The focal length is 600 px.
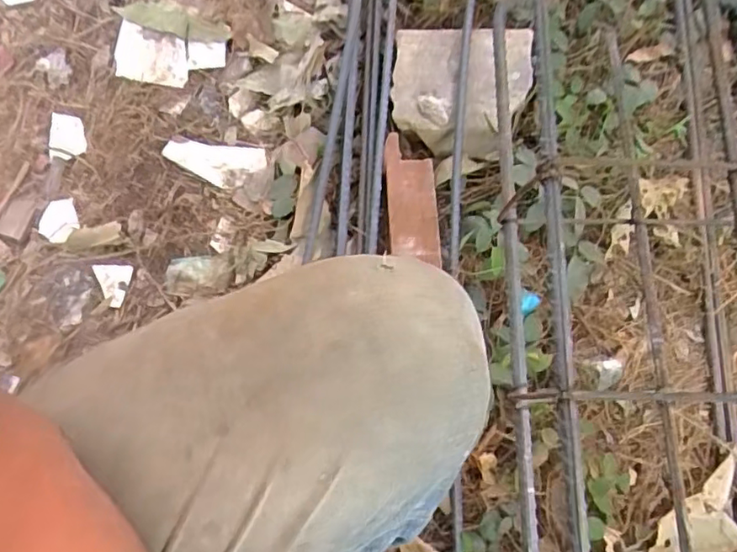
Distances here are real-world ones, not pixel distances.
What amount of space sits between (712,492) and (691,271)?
0.770 feet

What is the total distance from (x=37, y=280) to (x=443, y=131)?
0.486 meters

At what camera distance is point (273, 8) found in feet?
2.674

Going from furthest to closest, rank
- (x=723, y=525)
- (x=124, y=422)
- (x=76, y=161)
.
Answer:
1. (x=76, y=161)
2. (x=723, y=525)
3. (x=124, y=422)

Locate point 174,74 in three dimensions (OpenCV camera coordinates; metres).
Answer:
(-0.242, -0.252, 0.755)

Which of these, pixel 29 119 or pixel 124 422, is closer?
pixel 124 422

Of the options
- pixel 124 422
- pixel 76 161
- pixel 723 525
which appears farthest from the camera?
pixel 76 161

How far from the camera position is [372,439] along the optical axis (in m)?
0.240

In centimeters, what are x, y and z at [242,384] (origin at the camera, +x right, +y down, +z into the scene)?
(-5.1, 4.4, 24.7)

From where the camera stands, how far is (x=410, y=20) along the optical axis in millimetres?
777

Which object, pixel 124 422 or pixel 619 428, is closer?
pixel 124 422

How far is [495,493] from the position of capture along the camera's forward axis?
0.622m

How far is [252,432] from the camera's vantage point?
0.804 ft

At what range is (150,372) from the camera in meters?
0.263

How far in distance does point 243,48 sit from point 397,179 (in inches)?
10.62

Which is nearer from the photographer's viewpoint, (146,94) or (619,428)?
(619,428)

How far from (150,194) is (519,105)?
43.6 centimetres

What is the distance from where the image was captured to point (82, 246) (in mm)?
669

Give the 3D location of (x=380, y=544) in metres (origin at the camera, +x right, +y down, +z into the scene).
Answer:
(0.006, 0.124, 0.278)

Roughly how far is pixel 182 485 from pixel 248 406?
4.8 centimetres

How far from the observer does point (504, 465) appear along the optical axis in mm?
629

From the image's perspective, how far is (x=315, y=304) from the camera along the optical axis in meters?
0.249

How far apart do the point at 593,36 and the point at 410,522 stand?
0.689m
